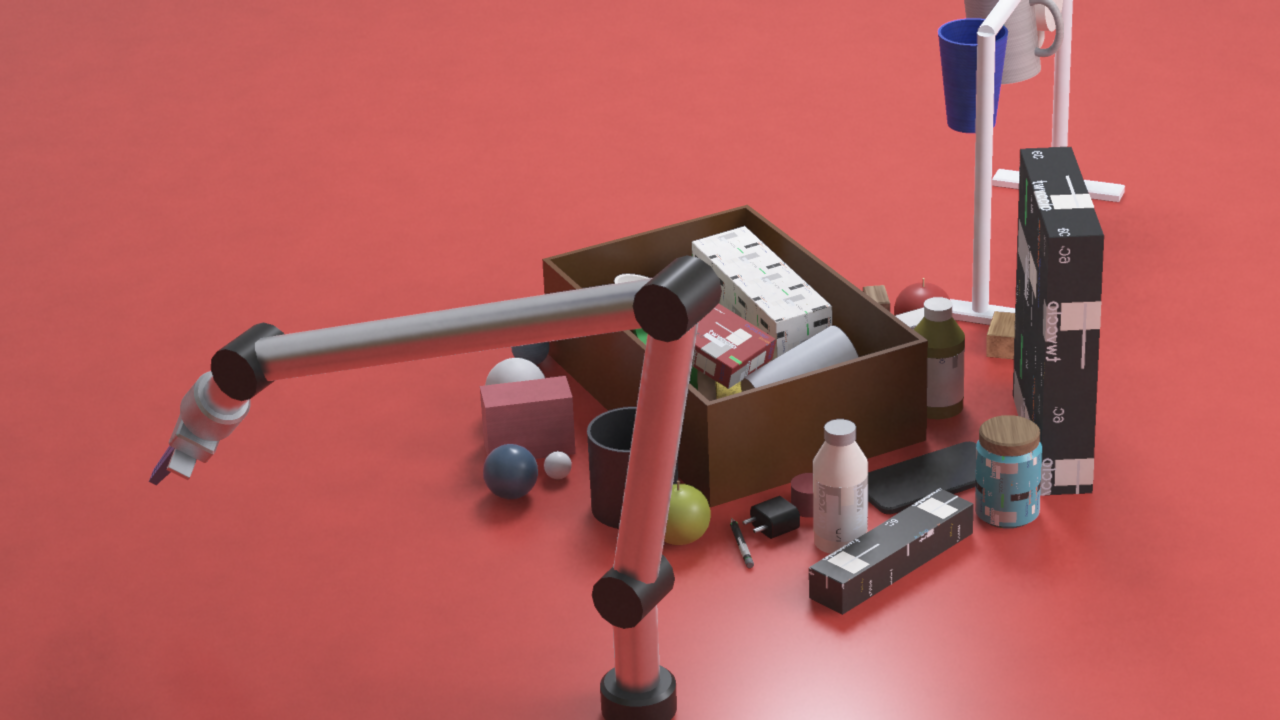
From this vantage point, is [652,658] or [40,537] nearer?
[652,658]

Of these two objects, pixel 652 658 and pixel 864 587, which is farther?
pixel 864 587

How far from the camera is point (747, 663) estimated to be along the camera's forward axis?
265.2 centimetres

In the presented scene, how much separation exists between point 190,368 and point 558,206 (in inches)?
22.02

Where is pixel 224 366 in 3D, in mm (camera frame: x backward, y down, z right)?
(-2586, 6, -378)

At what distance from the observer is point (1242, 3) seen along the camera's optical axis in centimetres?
401.9

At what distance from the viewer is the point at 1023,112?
12.207 ft

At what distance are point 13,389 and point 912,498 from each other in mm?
1023

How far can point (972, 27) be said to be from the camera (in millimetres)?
3146

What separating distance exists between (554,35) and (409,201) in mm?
552

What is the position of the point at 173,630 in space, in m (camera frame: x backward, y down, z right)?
(-2.737, 0.261, -0.449)

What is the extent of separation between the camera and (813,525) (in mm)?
2858

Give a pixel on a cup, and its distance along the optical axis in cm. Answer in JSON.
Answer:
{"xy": [965, 71], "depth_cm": 309.9}

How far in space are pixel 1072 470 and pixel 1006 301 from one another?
42.5 centimetres

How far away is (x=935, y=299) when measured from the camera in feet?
9.867

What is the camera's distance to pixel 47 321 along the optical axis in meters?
3.309

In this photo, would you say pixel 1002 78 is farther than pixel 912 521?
Yes

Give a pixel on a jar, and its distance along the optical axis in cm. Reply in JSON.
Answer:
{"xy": [1008, 472], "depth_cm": 280.1}

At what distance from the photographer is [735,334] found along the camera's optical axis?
297.8 centimetres
